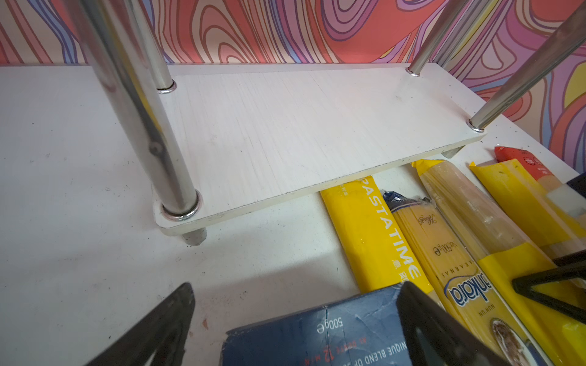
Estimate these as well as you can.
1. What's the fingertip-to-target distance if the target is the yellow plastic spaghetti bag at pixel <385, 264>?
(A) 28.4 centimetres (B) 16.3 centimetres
(B) 16.3 centimetres
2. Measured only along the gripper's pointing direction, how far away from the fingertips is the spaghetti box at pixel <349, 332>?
1.8 centimetres.
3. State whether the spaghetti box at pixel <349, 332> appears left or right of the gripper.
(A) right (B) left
(A) right
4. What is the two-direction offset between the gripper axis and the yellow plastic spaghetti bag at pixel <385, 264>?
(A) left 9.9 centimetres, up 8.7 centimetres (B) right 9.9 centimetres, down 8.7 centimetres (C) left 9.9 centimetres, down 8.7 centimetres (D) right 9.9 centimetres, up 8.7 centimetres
(B) right 9.9 centimetres, down 8.7 centimetres
